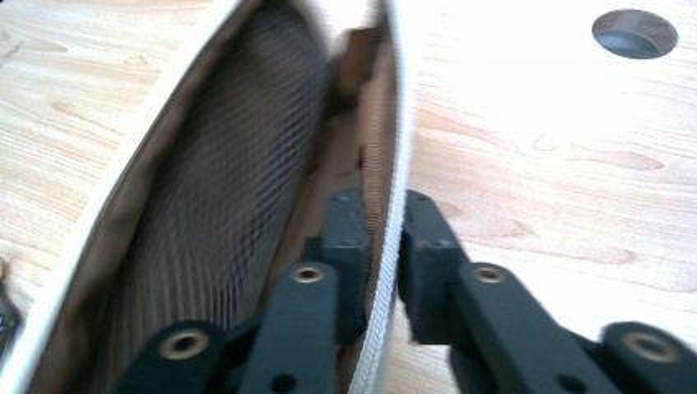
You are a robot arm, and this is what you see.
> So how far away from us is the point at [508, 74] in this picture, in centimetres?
23.2 centimetres.
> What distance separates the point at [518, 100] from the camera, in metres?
Depth: 0.221 metres.
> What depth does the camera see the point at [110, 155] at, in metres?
Somewhere near 0.241 metres.
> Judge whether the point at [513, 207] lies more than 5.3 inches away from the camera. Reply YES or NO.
YES
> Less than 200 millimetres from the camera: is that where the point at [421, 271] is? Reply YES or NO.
YES
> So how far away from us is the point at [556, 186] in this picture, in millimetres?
Approximately 191 millimetres.
